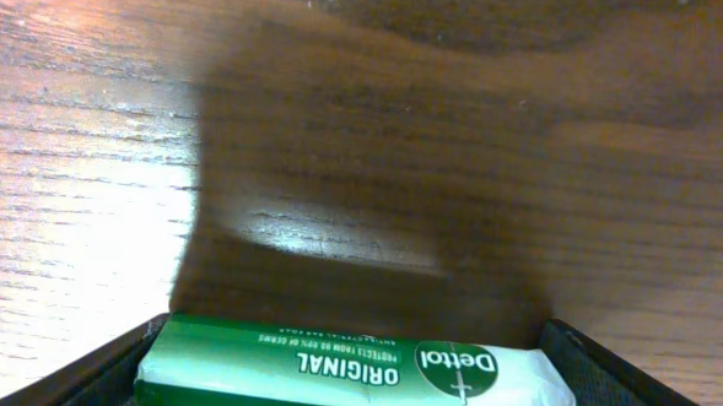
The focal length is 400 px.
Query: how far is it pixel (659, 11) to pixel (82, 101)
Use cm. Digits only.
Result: 10.9
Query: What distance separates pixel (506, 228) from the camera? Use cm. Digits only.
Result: 8.7
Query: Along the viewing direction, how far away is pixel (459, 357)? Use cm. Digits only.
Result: 7.9
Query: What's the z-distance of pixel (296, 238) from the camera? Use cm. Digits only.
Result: 8.8
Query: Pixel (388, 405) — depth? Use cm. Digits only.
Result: 7.2
